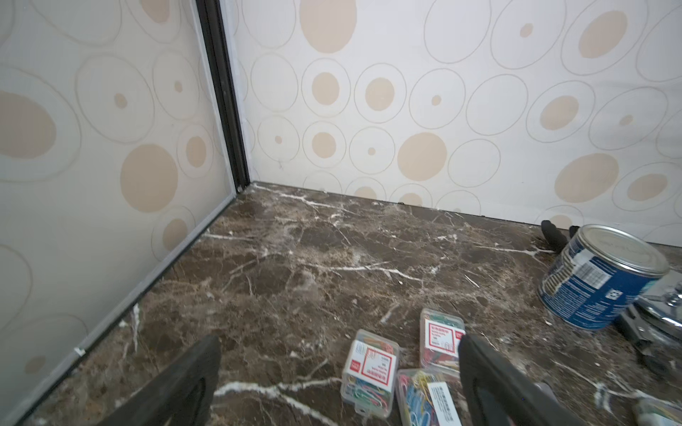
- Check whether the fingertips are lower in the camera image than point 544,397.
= no
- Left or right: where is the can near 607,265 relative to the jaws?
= right
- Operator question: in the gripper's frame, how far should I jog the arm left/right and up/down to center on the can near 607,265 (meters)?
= right by 0.326 / down by 0.096
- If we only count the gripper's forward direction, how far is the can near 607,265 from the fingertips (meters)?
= 0.167
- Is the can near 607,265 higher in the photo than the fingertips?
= yes
